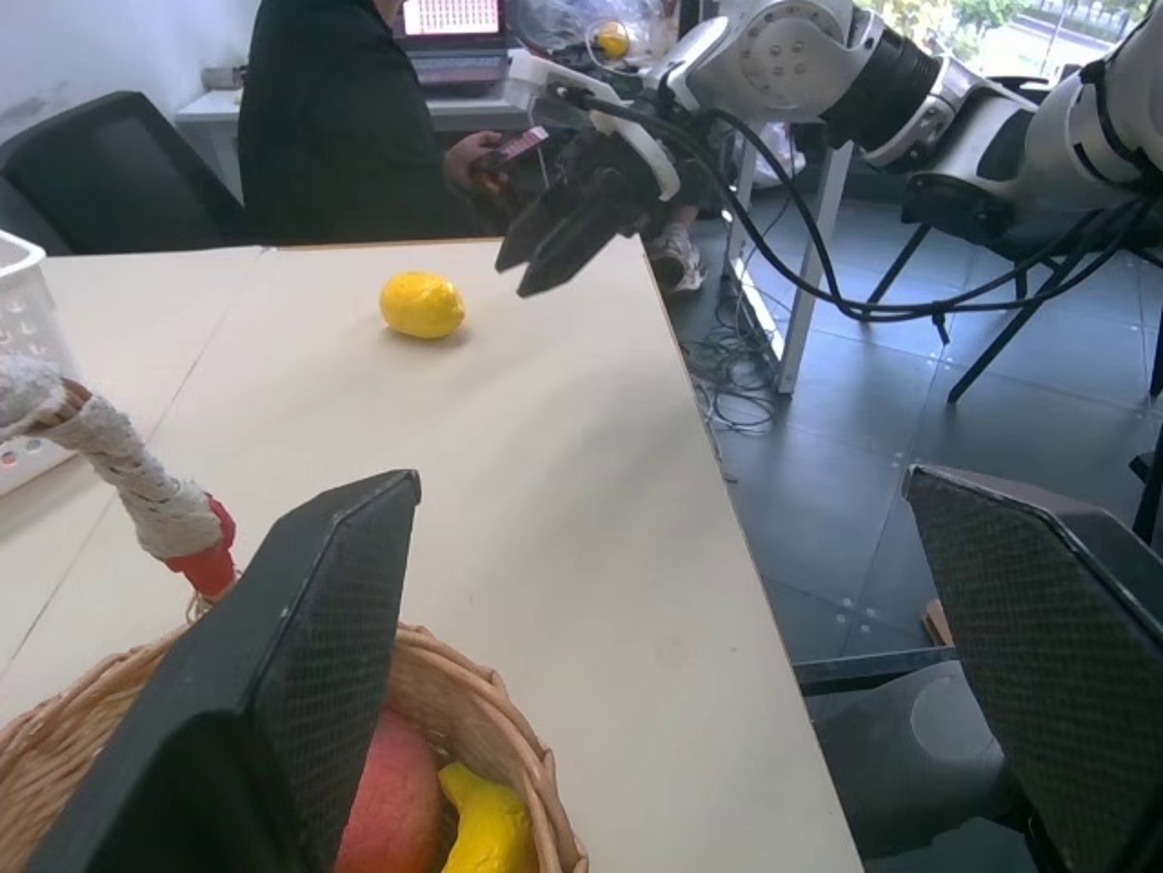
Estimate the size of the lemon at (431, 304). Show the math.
Real size ≈ 6.6 cm
Edges: (380, 304), (462, 304)
Apparent size = 462 − 380 = 82 px
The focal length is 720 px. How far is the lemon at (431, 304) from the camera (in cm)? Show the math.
Depth = focal length × real size ÷ apparent size = 720 × 6.6 ÷ 82 = 58.0 cm
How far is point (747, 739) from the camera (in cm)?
32.8
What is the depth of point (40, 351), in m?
0.425
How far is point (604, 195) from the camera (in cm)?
37.4
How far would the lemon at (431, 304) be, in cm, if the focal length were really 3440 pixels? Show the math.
Depth = focal length × real size ÷ apparent size = 3440 × 6.6 ÷ 82 = 276.9 cm
